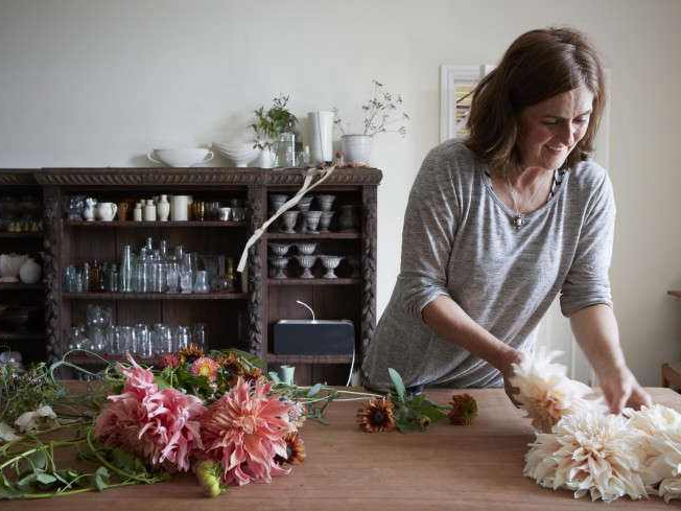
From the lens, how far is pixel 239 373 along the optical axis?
1149 millimetres

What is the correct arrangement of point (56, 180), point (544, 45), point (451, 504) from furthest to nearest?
point (56, 180) → point (544, 45) → point (451, 504)

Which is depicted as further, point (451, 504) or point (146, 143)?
point (146, 143)

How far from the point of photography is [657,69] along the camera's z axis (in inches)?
147

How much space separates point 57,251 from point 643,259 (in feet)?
11.3

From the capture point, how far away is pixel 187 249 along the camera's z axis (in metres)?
3.89

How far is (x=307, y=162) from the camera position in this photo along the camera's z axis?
3.62 metres

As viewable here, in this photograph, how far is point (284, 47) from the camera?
12.3ft

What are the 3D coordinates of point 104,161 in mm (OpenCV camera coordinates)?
(-1418, -566, 3825)

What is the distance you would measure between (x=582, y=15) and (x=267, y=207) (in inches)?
85.9

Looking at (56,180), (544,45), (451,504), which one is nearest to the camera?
(451,504)

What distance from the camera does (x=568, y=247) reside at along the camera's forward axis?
4.85 feet

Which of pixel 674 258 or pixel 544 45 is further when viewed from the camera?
pixel 674 258

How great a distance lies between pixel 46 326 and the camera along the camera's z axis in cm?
356

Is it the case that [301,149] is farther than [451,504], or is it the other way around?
[301,149]

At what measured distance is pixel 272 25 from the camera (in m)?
3.76

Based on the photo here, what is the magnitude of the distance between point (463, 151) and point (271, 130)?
2349 millimetres

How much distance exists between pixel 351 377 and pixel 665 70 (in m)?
2.62

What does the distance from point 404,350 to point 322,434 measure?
1.48ft

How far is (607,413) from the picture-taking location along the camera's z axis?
1151 millimetres

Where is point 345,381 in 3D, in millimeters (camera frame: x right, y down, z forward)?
(30, 783, 3908)

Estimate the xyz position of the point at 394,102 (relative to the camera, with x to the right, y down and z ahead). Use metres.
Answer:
(0.32, -0.91, 3.75)

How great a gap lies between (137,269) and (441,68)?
2.12 m
